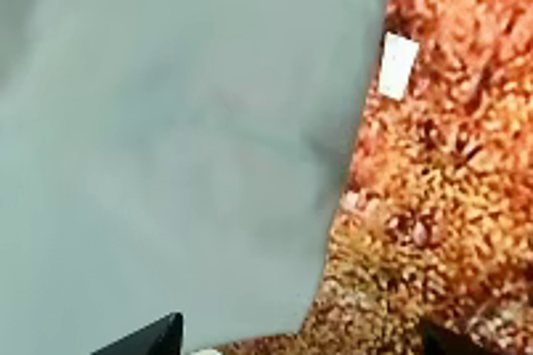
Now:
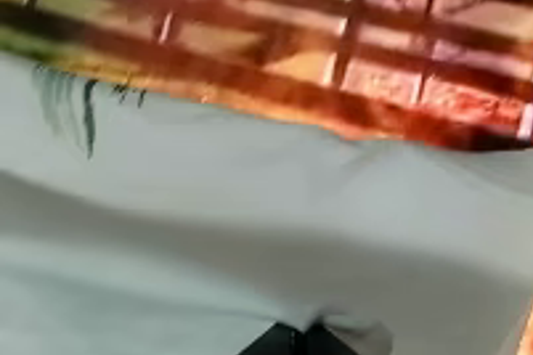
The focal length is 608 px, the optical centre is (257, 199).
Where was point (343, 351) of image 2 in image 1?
on the gripper
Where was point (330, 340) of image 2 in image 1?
on the gripper
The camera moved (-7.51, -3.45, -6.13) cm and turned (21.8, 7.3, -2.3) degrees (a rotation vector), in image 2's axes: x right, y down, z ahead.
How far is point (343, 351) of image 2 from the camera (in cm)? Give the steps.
Match in image 1: it moves with the camera, so can't triangulate
Estimated depth ≈ 15.9 cm
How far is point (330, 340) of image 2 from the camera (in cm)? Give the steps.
Match in image 1: it moves with the camera, so can't triangulate
Estimated depth ≈ 16.8 cm
